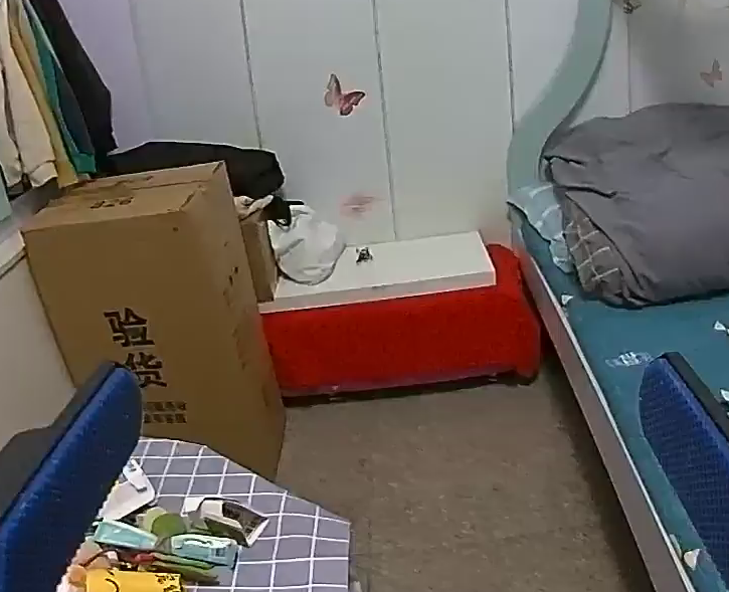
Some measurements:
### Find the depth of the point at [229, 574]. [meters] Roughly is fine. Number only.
0.57

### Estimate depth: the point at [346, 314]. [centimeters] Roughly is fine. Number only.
174

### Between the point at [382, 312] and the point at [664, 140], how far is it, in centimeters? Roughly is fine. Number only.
95

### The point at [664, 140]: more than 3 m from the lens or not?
No.

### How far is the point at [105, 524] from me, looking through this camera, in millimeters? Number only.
584

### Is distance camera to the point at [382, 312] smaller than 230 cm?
Yes.

